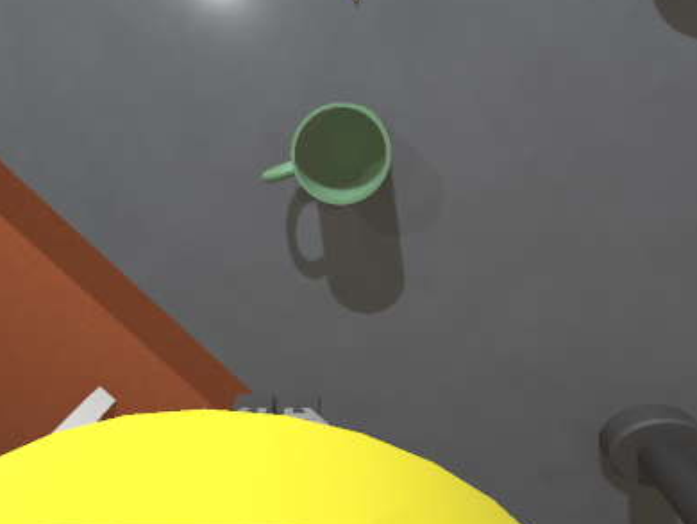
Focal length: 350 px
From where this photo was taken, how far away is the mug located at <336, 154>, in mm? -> 320 mm
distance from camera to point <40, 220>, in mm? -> 1131 mm
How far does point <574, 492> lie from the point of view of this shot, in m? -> 0.465 m
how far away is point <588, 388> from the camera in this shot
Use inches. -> 16.0 in
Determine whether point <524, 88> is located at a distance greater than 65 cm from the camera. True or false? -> false
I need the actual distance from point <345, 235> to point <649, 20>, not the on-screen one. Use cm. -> 28.1 cm
